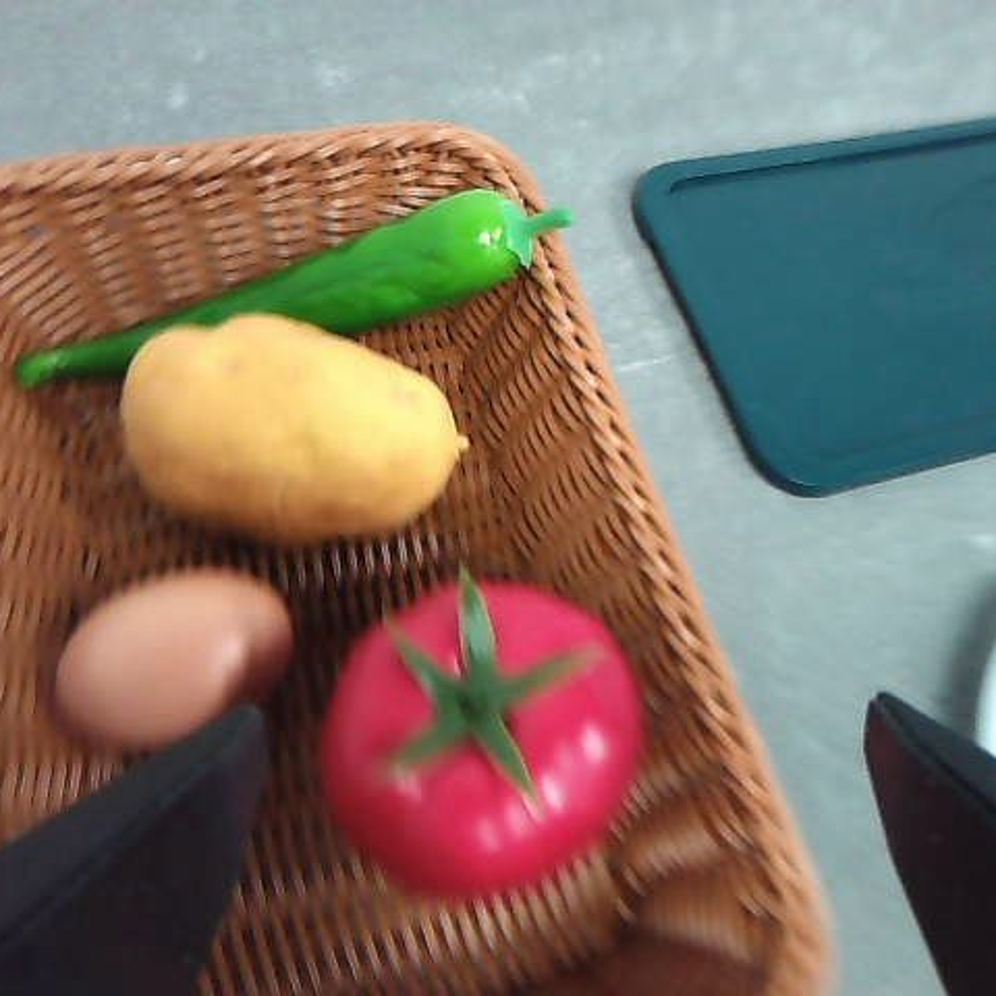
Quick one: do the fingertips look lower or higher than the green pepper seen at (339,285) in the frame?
lower
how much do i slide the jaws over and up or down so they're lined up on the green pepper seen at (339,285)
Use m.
0.075 m to the left, 0.029 m up
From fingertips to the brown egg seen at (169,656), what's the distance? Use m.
0.162 m
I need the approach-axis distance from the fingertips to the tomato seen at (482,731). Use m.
0.081 m
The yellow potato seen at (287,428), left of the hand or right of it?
left
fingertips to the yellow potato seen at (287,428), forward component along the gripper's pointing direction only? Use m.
0.144 m
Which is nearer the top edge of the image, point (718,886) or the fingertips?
the fingertips
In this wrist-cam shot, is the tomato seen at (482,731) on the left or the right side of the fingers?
left
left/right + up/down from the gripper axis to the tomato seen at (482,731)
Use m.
0.021 m to the left, 0.056 m down
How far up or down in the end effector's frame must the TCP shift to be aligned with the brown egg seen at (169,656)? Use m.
0.054 m down
